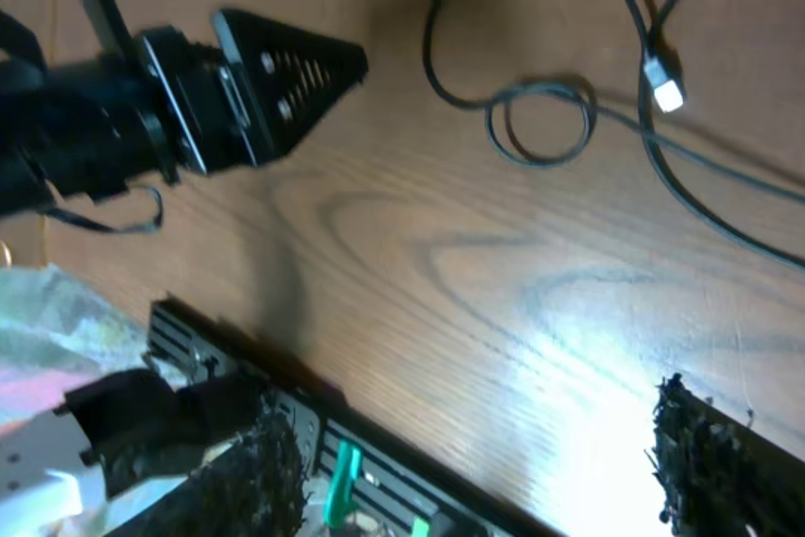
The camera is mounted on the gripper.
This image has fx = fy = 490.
The Euclidean distance from the gripper fingertips to the plug at <668, 96> is 10.1 in.
